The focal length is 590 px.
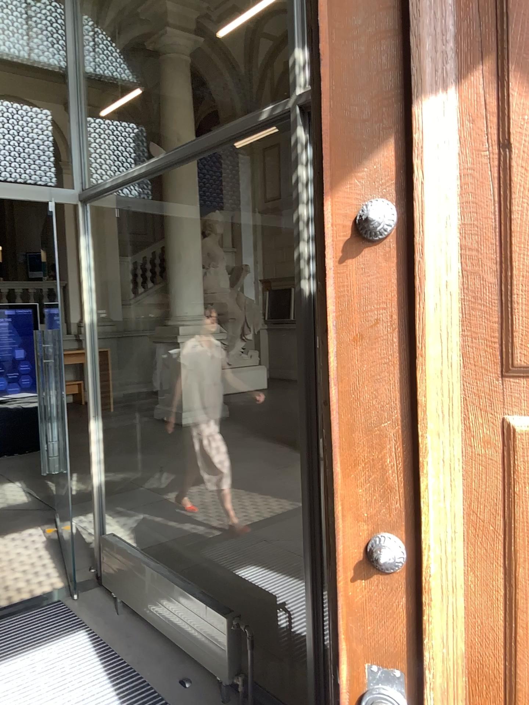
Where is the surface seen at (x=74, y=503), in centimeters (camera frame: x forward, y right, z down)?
(496, -160, 135)

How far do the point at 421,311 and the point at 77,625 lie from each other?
2954 millimetres

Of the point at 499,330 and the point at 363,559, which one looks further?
the point at 363,559

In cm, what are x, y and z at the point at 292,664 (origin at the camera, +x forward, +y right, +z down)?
(267, 13, 145)

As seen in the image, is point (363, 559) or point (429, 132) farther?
point (363, 559)

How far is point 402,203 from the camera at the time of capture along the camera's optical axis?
882 millimetres

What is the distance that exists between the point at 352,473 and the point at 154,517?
393 centimetres

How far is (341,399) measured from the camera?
94 cm

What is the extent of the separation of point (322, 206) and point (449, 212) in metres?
0.20

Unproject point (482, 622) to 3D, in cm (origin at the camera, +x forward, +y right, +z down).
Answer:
(89, 33, 42)

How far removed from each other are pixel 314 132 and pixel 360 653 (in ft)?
2.85

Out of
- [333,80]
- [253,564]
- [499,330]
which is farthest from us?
[253,564]

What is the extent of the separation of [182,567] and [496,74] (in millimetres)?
2732

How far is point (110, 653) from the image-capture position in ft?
9.26

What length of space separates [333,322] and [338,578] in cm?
43

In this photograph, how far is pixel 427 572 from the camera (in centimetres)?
89

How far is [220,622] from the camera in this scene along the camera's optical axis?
8.07 feet

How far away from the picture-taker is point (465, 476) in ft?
2.89

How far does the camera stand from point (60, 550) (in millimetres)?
4043

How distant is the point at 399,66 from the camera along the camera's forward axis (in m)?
0.86

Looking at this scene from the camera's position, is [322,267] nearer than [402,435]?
No

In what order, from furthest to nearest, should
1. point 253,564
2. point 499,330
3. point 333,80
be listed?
point 253,564, point 333,80, point 499,330

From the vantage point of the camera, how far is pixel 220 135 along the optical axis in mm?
2350
